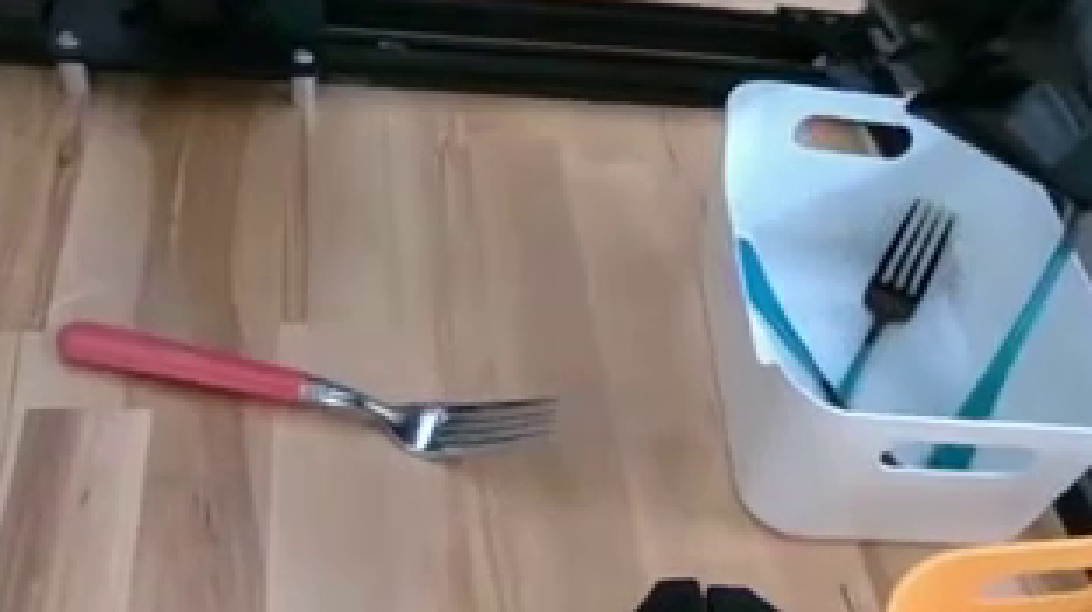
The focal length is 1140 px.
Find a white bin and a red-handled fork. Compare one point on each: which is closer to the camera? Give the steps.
White bin: at (817, 201), depth ≈ 53.8 cm
Red-handled fork: at (435, 431), depth ≈ 44.1 cm
Compare the depths: 44.1 < 53.8
Closer: red-handled fork
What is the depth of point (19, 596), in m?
0.368
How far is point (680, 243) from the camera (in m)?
0.549
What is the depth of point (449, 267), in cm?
50.8
